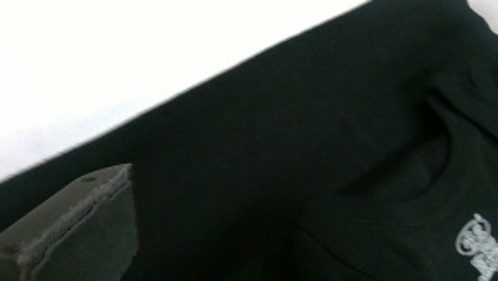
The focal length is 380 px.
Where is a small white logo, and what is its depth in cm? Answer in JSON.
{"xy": [483, 249], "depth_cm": 20.1}
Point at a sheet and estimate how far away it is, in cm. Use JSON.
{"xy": [138, 42], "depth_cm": 19.2}
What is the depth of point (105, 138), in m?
0.160
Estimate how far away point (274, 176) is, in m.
0.178
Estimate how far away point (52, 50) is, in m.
0.174
